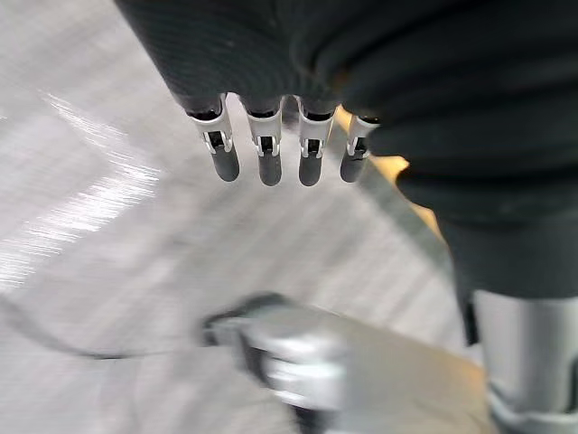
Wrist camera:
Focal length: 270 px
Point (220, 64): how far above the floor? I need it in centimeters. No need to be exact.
50 centimetres.
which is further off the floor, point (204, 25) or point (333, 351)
Point (204, 25).
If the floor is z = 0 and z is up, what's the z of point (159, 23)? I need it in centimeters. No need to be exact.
51 centimetres.
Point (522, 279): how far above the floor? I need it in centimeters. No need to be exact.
52 centimetres.
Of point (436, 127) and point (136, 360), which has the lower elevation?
Point (136, 360).
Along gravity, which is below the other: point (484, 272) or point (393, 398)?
Point (393, 398).
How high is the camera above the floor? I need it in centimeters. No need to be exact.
56 centimetres.
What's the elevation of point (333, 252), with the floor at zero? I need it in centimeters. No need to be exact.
0 centimetres.
